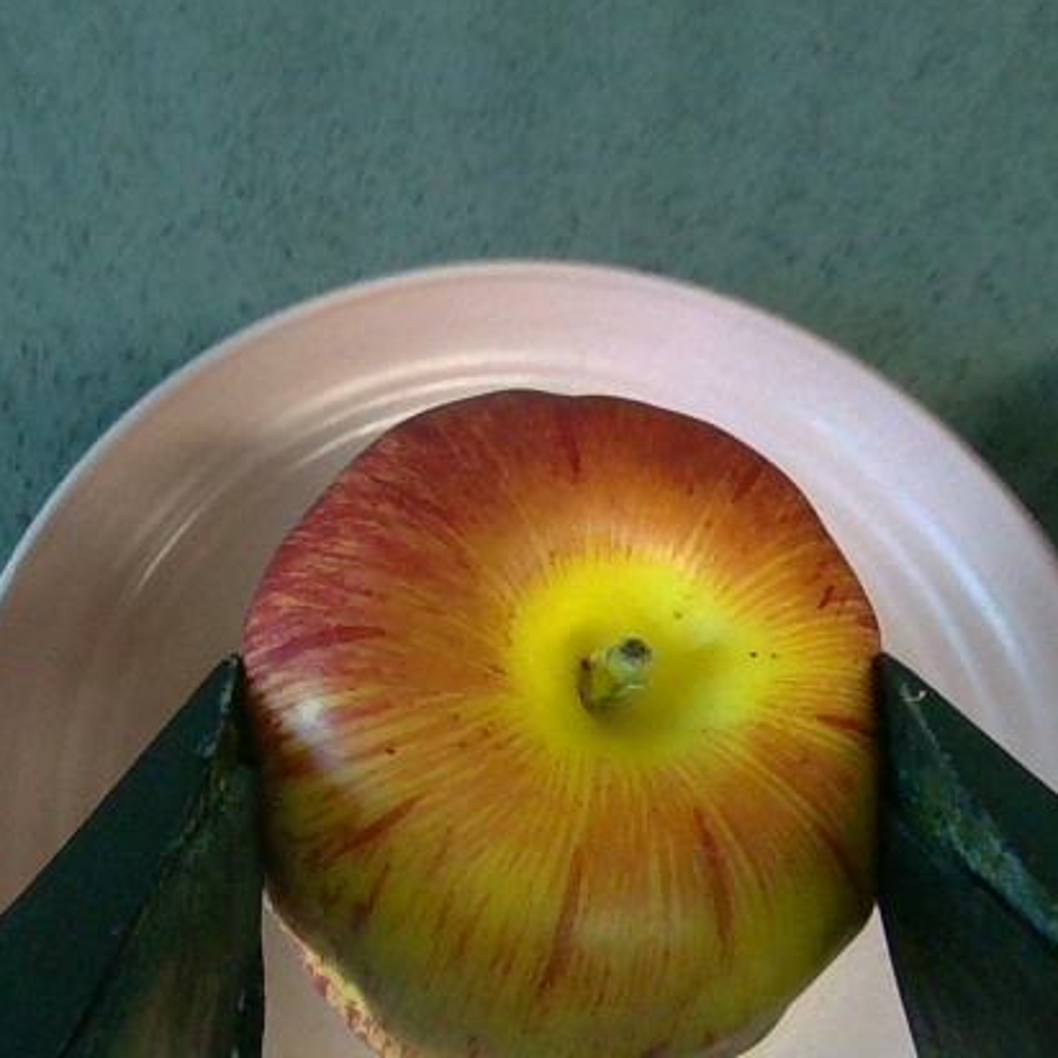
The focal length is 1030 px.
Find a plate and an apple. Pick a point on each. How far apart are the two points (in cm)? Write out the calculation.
Plate: pixel (119, 602), depth ≈ 18.9 cm
Apple: pixel (558, 648), depth ≈ 9.0 cm
Difference in the image plane ≈ 7.1 cm
Depth difference = 18.9 − 9.0 = 9.9 cm
Total distance = √(difference in the image plane² + depth difference²) = √(7.1² + 9.9²) = 12.2 cm
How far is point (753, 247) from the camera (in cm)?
26.5
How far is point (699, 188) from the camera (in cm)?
27.6
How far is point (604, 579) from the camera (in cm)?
9.3
